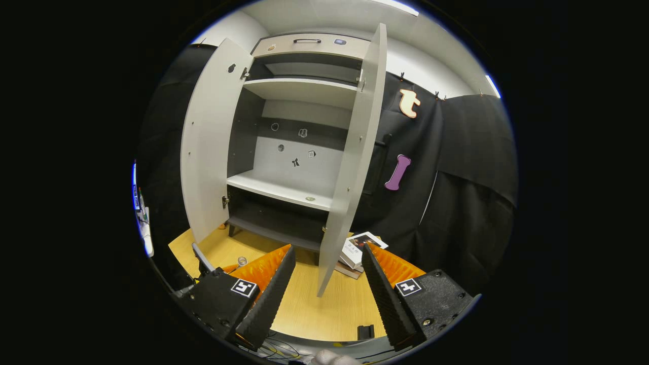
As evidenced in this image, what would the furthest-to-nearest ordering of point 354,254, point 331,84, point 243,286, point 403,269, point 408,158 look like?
point 408,158 > point 354,254 > point 331,84 > point 403,269 > point 243,286

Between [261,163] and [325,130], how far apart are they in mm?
367

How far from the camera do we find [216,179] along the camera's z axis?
1.582 ft

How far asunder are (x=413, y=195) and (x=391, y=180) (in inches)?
9.61

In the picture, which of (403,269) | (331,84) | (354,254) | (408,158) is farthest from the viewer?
(408,158)

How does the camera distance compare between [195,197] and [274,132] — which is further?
[274,132]

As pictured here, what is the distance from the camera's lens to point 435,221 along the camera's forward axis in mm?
933

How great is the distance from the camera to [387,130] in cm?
91.7

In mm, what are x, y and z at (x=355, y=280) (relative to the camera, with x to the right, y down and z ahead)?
(127, 407, 533)

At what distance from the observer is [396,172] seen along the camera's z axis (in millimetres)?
1012

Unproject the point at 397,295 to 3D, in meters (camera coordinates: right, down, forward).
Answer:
(0.044, 0.070, 0.063)

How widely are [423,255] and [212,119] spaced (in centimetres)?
159.8

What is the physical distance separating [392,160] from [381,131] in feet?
0.824

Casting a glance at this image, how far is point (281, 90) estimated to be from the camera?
0.432m

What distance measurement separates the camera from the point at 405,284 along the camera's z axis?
6.7 centimetres

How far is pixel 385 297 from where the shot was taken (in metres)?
0.071

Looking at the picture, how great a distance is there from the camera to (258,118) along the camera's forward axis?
0.619 metres

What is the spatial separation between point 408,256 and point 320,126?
4.438 feet

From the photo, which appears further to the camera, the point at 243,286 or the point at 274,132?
the point at 274,132

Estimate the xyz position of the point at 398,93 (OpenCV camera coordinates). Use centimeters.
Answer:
(56.5, -88.4, 79.2)

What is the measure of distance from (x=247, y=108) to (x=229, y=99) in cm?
14.9

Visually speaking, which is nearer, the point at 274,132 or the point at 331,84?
the point at 331,84

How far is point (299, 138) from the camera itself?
2.156 feet
